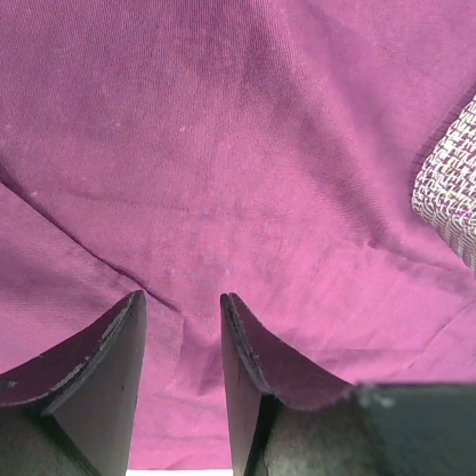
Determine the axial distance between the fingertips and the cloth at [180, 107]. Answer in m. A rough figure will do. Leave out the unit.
0.07
